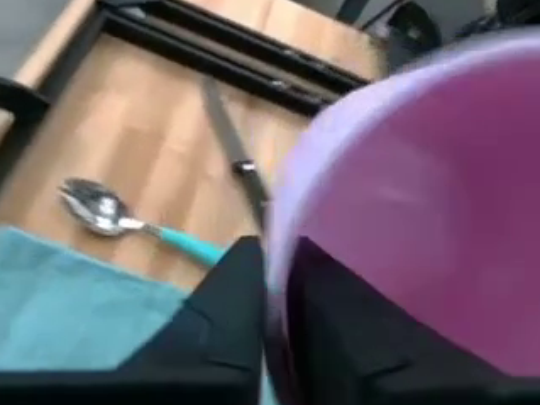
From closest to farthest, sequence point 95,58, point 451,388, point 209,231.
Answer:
1. point 451,388
2. point 209,231
3. point 95,58

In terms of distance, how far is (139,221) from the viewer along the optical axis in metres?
0.43

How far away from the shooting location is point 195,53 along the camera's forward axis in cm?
54.6

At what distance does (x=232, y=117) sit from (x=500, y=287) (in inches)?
16.49

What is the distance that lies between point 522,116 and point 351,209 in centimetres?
4.4

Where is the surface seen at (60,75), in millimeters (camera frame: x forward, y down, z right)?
(472, -113, -188)

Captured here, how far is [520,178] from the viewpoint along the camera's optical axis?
0.443 ft

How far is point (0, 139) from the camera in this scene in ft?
1.35

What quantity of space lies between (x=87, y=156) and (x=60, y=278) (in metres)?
0.12

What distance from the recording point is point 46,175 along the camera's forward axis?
42.5cm

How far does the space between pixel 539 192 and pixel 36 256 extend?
336mm

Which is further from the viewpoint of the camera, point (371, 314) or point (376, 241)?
point (376, 241)

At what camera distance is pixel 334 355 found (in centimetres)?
7.1

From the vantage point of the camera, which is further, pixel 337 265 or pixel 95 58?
pixel 95 58

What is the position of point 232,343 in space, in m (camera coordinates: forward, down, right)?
(0.065, 0.016, -0.004)

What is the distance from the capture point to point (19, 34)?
1563 mm

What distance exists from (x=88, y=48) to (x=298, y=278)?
478 millimetres

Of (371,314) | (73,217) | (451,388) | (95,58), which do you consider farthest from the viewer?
(95,58)

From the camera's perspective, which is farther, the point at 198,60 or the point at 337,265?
the point at 198,60

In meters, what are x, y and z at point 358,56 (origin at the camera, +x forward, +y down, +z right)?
(0.659, -0.176, 0.105)

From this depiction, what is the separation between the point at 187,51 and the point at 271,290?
0.49 m

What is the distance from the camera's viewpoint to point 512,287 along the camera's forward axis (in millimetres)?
143

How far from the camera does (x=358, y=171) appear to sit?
0.14 metres
